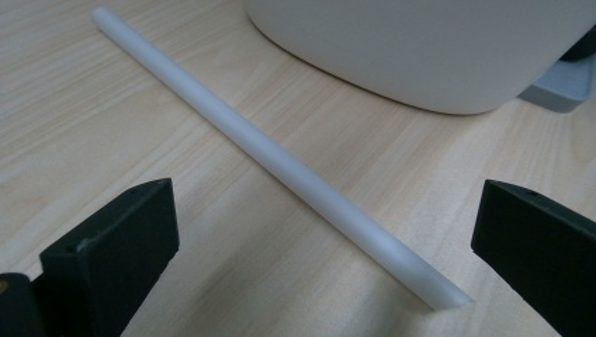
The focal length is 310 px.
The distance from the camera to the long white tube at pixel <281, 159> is 131 mm.
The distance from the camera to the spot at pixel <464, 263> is 120 mm.
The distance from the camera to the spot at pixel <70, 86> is 152 mm.
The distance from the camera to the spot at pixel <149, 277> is 71 mm.
